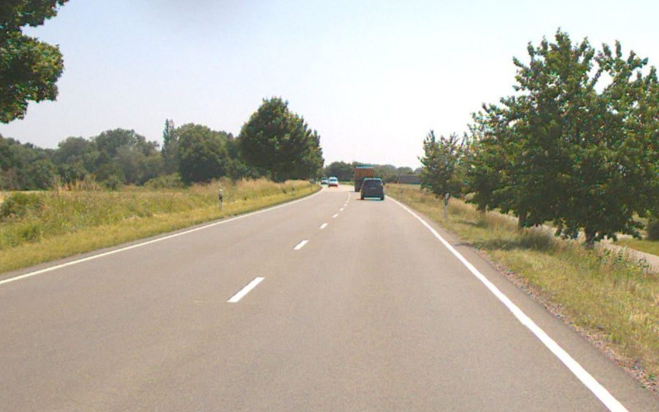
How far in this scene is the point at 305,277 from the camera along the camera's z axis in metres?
19.6

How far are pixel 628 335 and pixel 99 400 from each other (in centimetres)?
590

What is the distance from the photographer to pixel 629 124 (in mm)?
29716

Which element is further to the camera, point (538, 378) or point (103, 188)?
point (103, 188)

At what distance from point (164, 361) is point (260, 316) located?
3.31 meters

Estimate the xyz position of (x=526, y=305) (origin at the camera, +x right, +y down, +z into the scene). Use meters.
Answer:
(2.45, 1.18, 15.19)

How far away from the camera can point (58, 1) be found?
1015 inches

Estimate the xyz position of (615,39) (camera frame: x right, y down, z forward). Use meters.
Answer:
(7.58, -4.19, 32.06)

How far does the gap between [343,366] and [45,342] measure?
3041mm

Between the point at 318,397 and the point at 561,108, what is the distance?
24620 millimetres

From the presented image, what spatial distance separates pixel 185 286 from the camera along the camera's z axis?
17.6m

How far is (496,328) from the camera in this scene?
1270 centimetres

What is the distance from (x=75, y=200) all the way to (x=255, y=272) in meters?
18.3

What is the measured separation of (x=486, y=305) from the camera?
592 inches

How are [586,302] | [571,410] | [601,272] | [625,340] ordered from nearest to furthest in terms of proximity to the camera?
[571,410] < [625,340] < [586,302] < [601,272]

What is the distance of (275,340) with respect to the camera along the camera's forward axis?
11.8 metres

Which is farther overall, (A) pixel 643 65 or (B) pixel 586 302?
(A) pixel 643 65

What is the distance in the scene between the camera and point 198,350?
11.0 m

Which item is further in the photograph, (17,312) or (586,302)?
(586,302)

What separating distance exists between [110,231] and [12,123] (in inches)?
189

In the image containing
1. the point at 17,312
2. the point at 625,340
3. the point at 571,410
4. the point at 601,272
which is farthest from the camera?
the point at 601,272

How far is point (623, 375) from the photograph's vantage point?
31.8 ft

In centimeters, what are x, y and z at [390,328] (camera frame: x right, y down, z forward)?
(63, 121, 1267)
